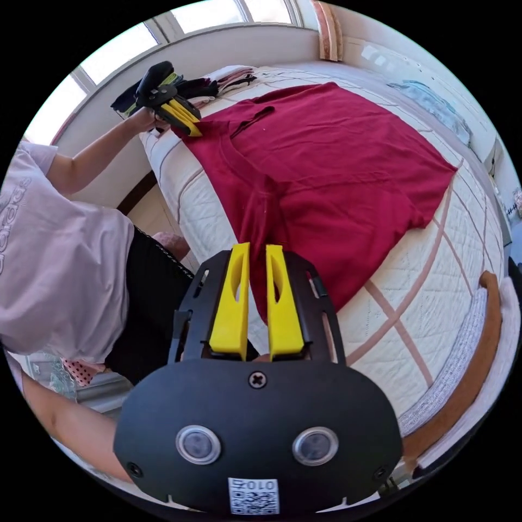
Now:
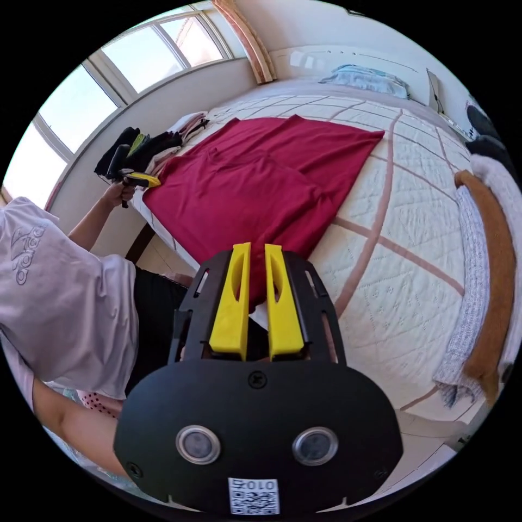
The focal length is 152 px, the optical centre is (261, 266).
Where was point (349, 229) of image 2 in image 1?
[377, 303]
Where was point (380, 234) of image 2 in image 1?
[399, 318]
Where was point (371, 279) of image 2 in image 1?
[370, 357]
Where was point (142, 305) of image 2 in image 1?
[133, 279]
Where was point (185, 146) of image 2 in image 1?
[220, 98]
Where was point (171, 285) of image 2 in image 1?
[169, 261]
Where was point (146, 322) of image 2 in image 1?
[135, 298]
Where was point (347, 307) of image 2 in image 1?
hidden
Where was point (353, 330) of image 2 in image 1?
hidden
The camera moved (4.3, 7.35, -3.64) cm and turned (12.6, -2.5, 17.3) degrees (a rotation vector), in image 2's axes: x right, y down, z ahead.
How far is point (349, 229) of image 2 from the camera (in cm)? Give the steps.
In image 1: (377, 303)
Lens distortion: too large to triangulate
Depth ≈ 16.5 cm
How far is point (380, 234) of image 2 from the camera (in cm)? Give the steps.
In image 1: (399, 318)
Lens distortion: too large to triangulate
Depth ≈ 14.9 cm
